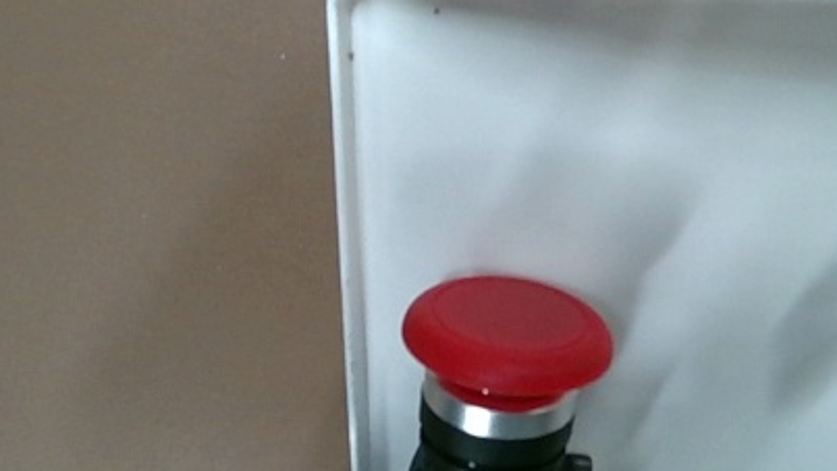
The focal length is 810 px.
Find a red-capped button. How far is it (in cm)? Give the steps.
Pixel: (511, 343)
Opposite edges: (403, 328), (610, 358)
Size in the image = √((610 - 403)² + (358 - 328)²) = 209 px
Physical size ≈ 4.2 cm
Distance from the camera = focal length · physical size / size in the image = 810 · 4.2 / 209 = 16.3 cm
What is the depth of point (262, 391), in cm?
33.6
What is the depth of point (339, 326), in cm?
32.7
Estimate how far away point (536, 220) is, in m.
0.174
